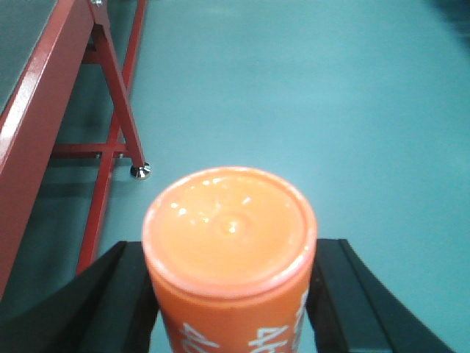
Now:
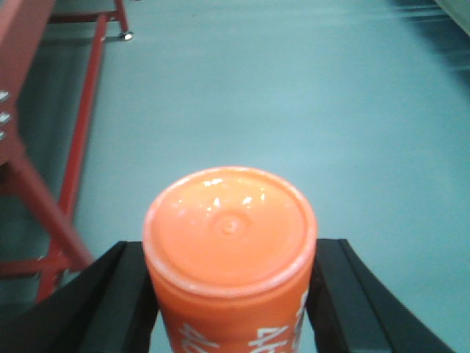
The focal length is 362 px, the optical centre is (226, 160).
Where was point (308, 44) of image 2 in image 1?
[335, 21]
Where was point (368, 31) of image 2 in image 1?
[394, 13]
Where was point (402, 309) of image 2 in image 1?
on the gripper
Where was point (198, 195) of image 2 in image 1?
moved
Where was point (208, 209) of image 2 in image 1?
moved
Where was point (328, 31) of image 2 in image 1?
[355, 11]
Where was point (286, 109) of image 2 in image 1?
[309, 76]
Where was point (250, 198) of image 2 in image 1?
moved
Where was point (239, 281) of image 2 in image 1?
moved
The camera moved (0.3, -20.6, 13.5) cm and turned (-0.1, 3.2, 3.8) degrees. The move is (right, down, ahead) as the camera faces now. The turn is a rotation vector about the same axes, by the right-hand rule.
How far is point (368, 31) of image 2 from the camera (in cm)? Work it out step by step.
Match in image 1: (394, 13)
Lens distortion: small
Without the rotation = (394, 13) rotated by (0.1, -3.2, -3.8) degrees = (360, 6)
Parallax in y = 6 - 31 = -25 px
Pixels from centre = 6 - 160 = -154 px
Depth = (focal length * move down - pixels from centre * move ahead) / parallax = (362 * (-20.6) - (-154) * 13.5) / (-25) = (-7457.2 - (-2079)) / (-25) = -5378.2 / (-25) = 215.1 cm
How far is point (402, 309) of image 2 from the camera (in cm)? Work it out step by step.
Match in image 1: it moves with the camera, so can't triangulate
Depth by eye ~ 10.0 cm
